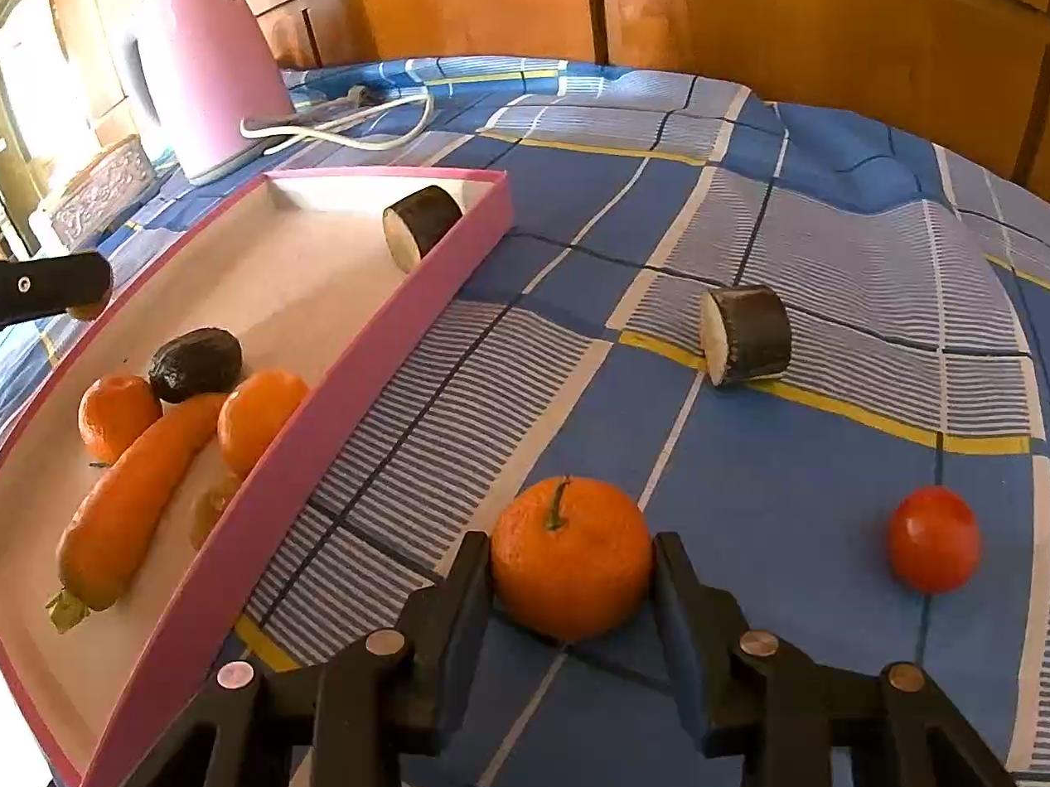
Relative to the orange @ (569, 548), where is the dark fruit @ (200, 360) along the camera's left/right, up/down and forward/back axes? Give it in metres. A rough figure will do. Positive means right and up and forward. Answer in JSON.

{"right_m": -0.14, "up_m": 0.05, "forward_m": 0.06}

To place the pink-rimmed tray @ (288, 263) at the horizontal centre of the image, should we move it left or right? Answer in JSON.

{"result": "right"}

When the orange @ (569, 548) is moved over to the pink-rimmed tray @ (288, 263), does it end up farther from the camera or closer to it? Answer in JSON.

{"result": "farther"}

